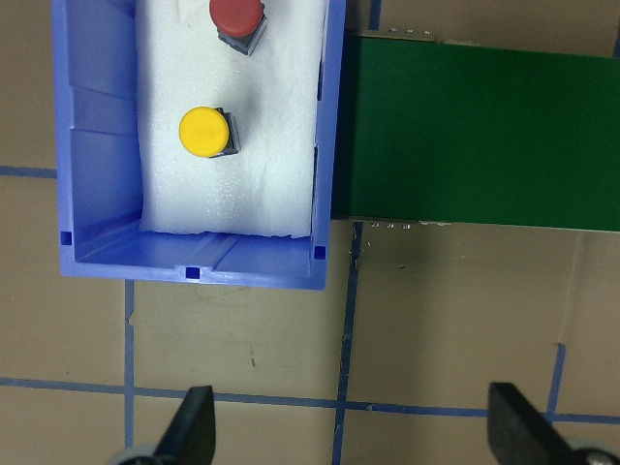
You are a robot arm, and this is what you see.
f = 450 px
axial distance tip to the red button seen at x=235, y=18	19 cm
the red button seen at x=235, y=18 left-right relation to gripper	left
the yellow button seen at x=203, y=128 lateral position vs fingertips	left 10 cm
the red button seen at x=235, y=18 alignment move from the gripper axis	left 7 cm; up 20 cm
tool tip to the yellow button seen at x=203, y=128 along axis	20 cm
